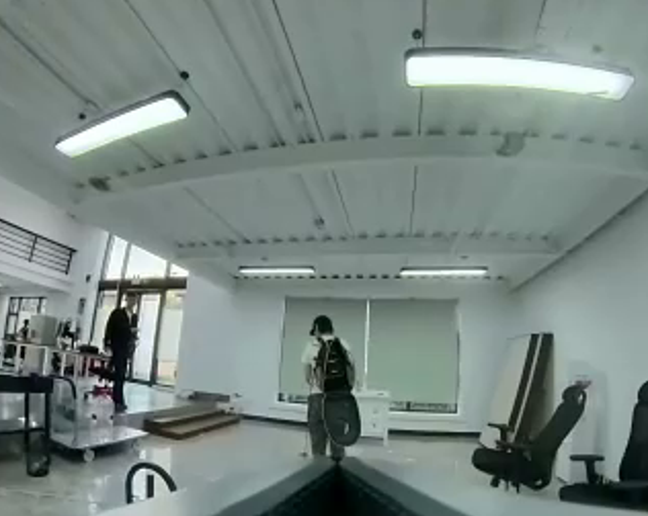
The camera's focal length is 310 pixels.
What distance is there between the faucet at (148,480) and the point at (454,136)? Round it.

~2.72 meters.

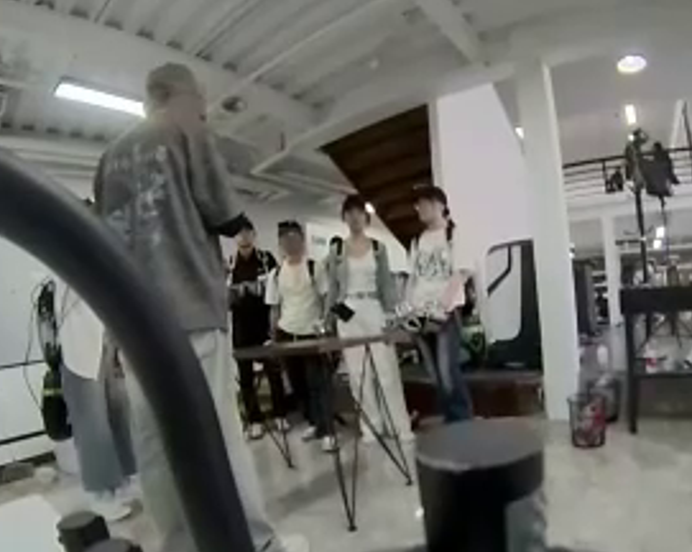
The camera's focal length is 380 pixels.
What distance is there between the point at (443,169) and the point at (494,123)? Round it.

~1.70 meters.

